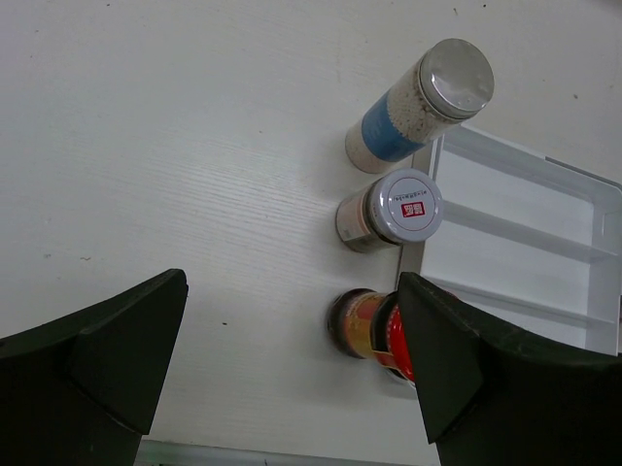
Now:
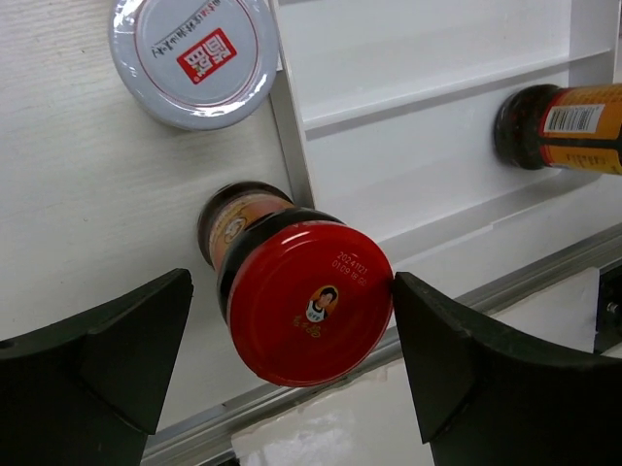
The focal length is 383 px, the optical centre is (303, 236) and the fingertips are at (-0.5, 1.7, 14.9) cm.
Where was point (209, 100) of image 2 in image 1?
[406, 226]
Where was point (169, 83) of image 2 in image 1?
[394, 211]
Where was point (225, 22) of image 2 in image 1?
[425, 201]
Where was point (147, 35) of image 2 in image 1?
[395, 191]
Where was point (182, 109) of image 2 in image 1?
[394, 223]
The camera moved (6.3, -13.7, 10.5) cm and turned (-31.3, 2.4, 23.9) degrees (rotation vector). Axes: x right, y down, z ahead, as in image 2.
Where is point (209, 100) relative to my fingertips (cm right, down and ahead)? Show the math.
Match in image 1: (406, 226)
Lens distortion: small
Corrected for the turn = (406, 226) rotated by (31.3, -2.4, -23.9) degrees = (344, -54)
Disparity in y = -54 − 100 = -154 px
Pixels from centre = -54 − 236 = -290 px
Depth = (focal length × move down − pixels from centre × move ahead) ÷ disparity = (383 × (-13.7) − (-290) × 10.5) ÷ (-154) = (-5247.1 − (-3045)) ÷ (-154) = -2202.1 ÷ (-154) = 14.3 cm
Right of the camera = (x − centre x) × depth ÷ focal length = (209 − 303) × 14.3 ÷ 383 = -3.5 cm
Down from the camera = (y − centre y) × depth ÷ focal length = (100 − 236) × 14.3 ÷ 383 = -5.1 cm
From the fingertips = (right, down, depth) − fingertips = (-3.5, -5.1, 14.3) − (-0.5, 1.7, 14.9) = (-3.0, -6.8, -0.6) cm
Between the fingers? no
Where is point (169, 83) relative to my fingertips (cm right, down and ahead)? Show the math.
Match in image 1: (394, 211)
Lens distortion: small
Corrected for the turn = (394, 211) rotated by (31.3, -2.4, -23.9) degrees = (324, -68)
Disparity in x = 324 − 169 = 155 px
Pixels from centre = 324 − 303 = 21 px
Depth = (focal length × move right − pixels from centre × move ahead) ÷ disparity = (383 × 6.3 − 21 × 10.5) ÷ 155 = (2412.9 − 220.5) ÷ 155 = 2192.4 ÷ 155 = 14.1 cm
Right of the camera = (x − centre x) × depth ÷ focal length = (169 − 303) × 14.1 ÷ 383 = -4.9 cm
Down from the camera = (y − centre y) × depth ÷ focal length = (83 − 236) × 14.1 ÷ 383 = -5.6 cm
From the fingertips = (right, down, depth) − fingertips = (-4.9, -5.6, 14.1) − (-0.5, 1.7, 14.9) = (-4.4, -7.3, -0.8) cm
Between the fingers? no
